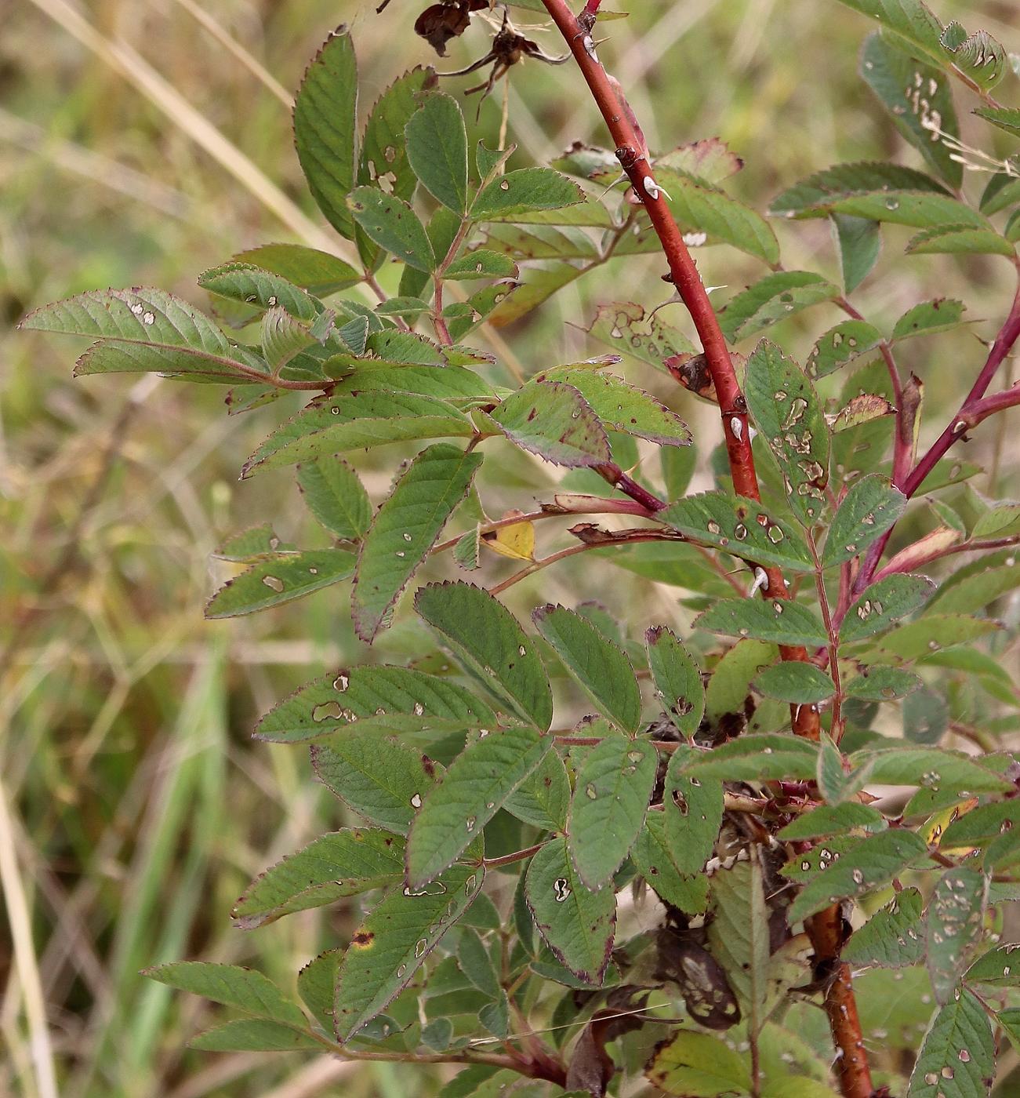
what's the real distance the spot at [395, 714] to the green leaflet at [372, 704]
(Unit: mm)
5 mm.
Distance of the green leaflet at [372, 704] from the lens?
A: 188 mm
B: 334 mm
B
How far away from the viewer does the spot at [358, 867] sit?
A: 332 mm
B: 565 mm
A
